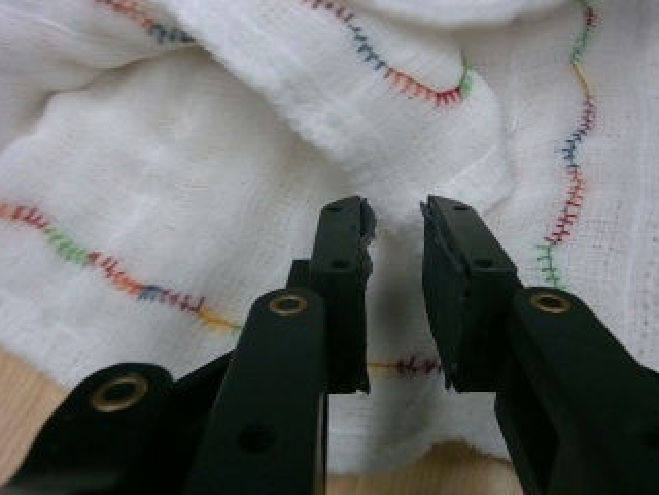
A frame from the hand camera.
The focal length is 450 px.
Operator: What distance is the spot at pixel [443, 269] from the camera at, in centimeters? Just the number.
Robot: 8.7
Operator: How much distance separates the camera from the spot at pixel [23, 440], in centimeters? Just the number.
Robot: 11.3
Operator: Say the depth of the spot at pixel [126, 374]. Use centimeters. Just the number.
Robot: 6.6
